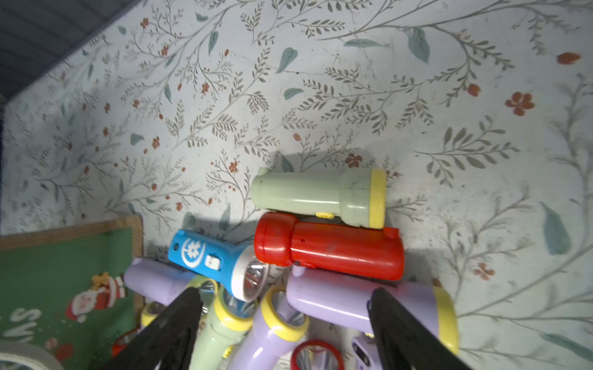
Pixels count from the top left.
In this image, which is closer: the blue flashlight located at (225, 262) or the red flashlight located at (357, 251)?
the red flashlight

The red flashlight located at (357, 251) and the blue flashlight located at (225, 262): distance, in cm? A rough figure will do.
12 cm

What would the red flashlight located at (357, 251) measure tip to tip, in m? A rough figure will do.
0.12 m

